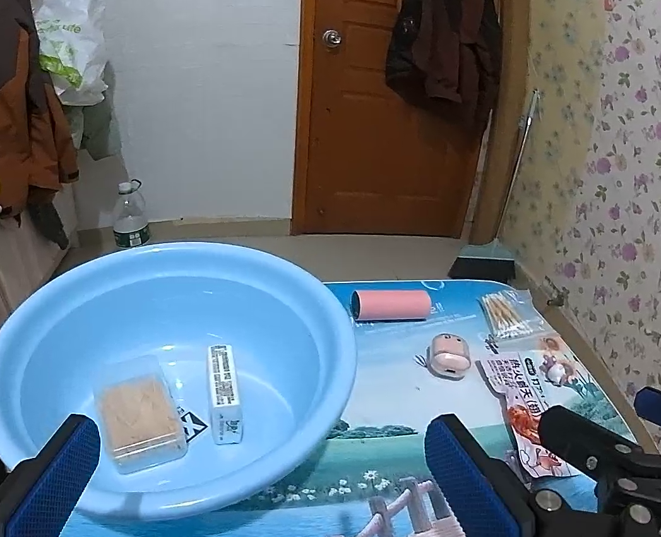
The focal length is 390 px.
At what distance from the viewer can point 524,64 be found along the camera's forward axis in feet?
4.591

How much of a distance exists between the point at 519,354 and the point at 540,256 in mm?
1336

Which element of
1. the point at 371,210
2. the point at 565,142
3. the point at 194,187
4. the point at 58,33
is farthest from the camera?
the point at 371,210

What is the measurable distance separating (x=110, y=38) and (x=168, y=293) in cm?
140.2

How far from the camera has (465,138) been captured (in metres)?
1.705

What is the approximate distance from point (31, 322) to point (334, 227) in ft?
5.315

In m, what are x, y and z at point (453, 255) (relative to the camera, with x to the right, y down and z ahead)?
(0.600, -0.070, 1.821)

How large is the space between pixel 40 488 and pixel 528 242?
5.929ft

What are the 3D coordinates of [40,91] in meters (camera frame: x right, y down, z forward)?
(-0.702, -0.481, 0.706)

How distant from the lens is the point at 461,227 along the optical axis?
1978 mm

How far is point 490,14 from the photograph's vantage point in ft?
4.056

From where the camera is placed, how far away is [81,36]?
781mm

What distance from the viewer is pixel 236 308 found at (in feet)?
1.091

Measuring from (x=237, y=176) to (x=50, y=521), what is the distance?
1636 millimetres

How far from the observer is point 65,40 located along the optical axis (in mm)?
745

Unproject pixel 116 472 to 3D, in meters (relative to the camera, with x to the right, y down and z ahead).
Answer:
(-0.150, 0.147, 0.220)

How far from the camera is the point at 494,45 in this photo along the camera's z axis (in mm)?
1302

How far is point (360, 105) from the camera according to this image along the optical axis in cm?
153.9

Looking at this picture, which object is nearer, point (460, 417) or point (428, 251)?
point (460, 417)

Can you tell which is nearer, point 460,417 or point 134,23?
point 460,417

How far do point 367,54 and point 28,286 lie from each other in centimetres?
155.5

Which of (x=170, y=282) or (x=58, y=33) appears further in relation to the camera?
(x=58, y=33)

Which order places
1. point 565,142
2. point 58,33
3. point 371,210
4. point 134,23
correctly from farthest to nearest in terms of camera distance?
1. point 371,210
2. point 565,142
3. point 134,23
4. point 58,33
